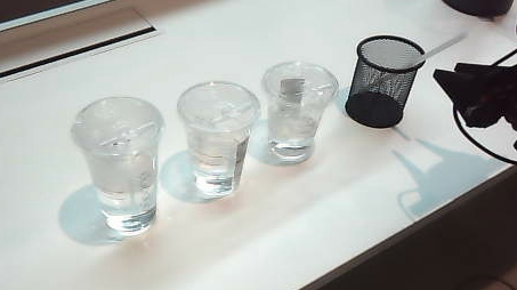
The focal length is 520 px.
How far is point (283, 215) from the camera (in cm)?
64.8
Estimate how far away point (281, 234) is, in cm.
62.6
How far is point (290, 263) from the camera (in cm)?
59.9
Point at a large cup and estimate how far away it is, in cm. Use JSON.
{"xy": [115, 129], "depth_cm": 53.9}
